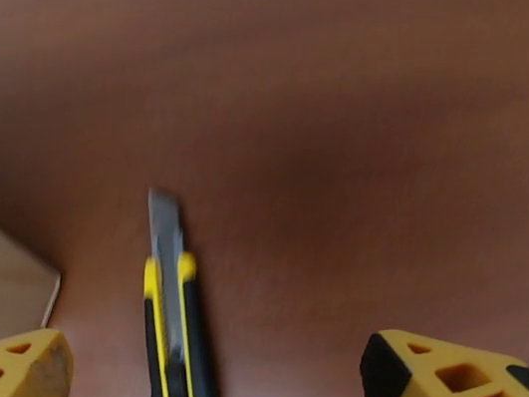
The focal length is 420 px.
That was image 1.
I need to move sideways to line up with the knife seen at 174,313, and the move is 0.029 m to the left.
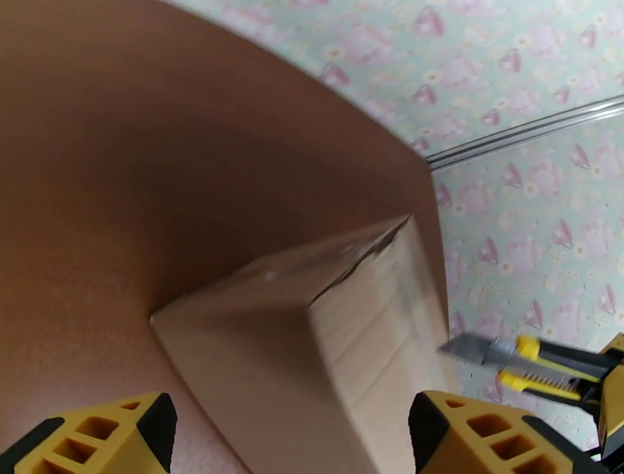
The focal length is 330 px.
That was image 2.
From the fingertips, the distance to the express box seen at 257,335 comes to 0.065 m.
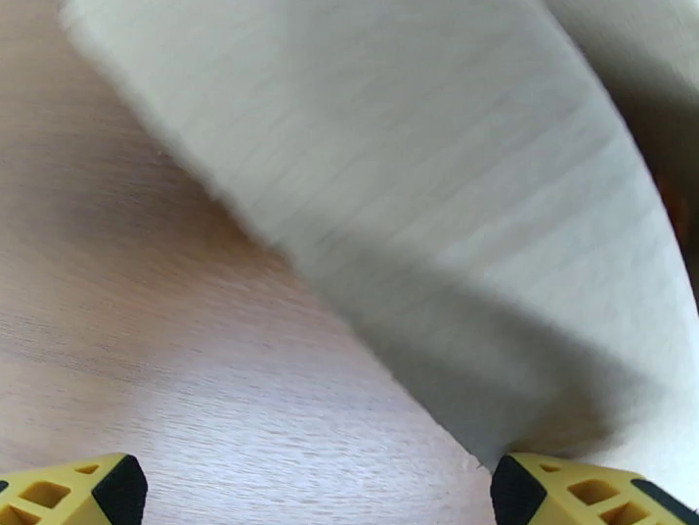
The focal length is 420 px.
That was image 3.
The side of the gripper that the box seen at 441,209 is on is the right.
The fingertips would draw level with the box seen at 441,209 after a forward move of 0.007 m.
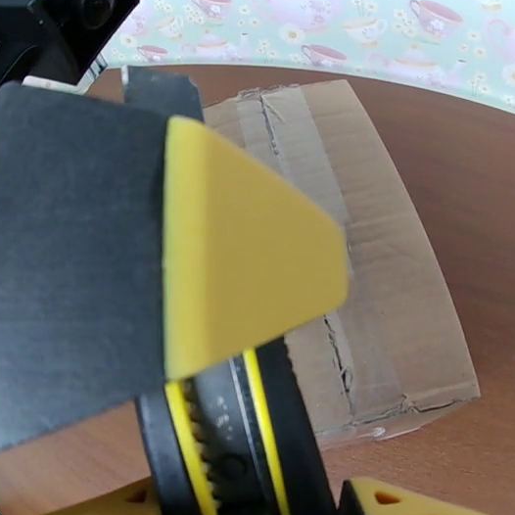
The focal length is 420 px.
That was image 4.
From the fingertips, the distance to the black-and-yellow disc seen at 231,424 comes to 0.033 m.
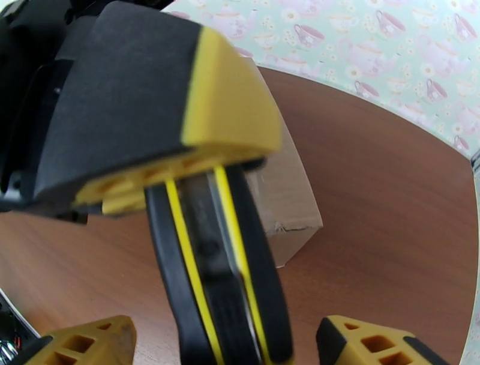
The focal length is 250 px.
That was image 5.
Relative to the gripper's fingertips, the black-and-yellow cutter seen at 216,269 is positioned 0.006 m to the left, 0.039 m up and 0.008 m back.
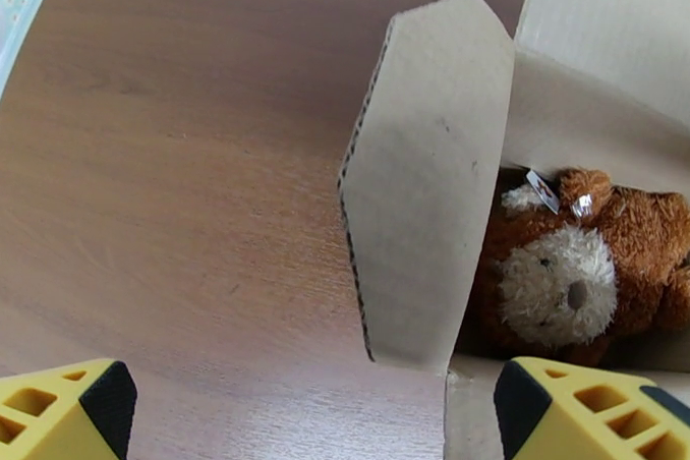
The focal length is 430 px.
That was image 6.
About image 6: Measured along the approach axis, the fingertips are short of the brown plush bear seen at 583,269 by 0.100 m.
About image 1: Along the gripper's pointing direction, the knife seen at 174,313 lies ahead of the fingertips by 0.088 m.
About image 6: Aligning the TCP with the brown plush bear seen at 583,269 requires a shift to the right.
